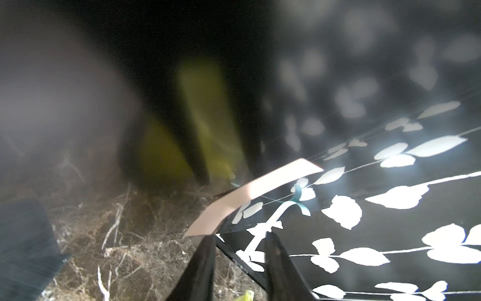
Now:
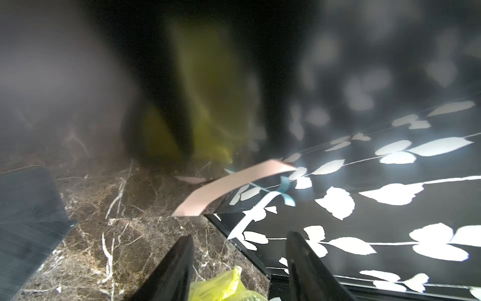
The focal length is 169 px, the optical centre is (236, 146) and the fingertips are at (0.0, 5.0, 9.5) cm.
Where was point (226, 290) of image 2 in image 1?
out of view
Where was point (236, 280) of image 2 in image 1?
out of view
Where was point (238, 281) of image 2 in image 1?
out of view
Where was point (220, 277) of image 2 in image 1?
out of view
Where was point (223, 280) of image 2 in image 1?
out of view
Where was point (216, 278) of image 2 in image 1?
out of view
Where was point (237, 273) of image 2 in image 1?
[249, 298]
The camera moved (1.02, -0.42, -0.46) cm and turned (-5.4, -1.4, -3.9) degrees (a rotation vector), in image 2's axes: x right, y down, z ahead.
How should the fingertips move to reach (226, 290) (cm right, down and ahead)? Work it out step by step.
Same point in image 1: out of view, so can't triangulate
Depth: about 22.7 cm
Right of the camera: about -1.3 cm
Down from the camera: about 18.2 cm
Offset = (right, down, depth) - fingertips = (-1.3, 18.2, 22.7) - (0.0, 5.0, 9.5) = (-1.3, 13.2, 13.2) cm
Between the fingers? no
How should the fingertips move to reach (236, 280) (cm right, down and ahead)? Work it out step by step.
Same point in image 1: out of view, so can't triangulate
Depth: about 25.0 cm
Right of the camera: about 0.0 cm
Down from the camera: about 18.6 cm
Offset = (right, down, depth) - fingertips = (0.0, 18.6, 25.0) - (0.0, 5.0, 9.5) = (0.0, 13.6, 15.5) cm
Between the fingers? no
